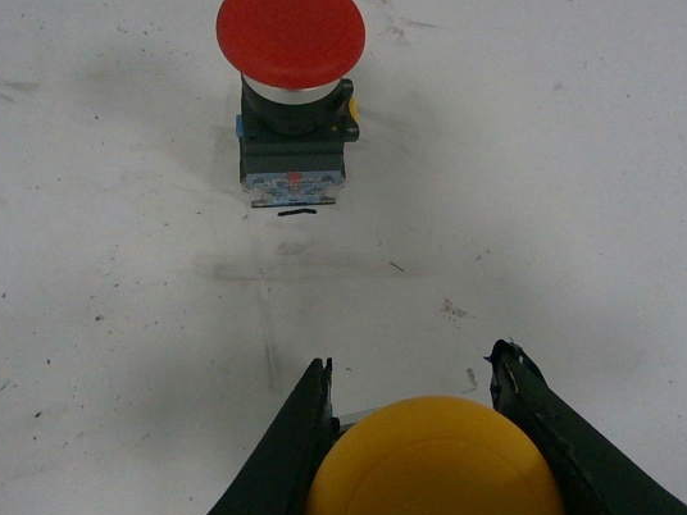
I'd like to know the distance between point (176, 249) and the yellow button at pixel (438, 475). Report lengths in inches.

About 5.5 in apart.

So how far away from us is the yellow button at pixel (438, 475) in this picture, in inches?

Estimated at 2.7 in.

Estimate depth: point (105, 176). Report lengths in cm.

Maybe 19.2 cm.

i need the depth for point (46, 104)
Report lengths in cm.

I'd say 20.1 cm.

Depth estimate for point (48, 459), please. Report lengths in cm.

The camera is 15.6 cm from point (48, 459).

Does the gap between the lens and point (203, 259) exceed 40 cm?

no

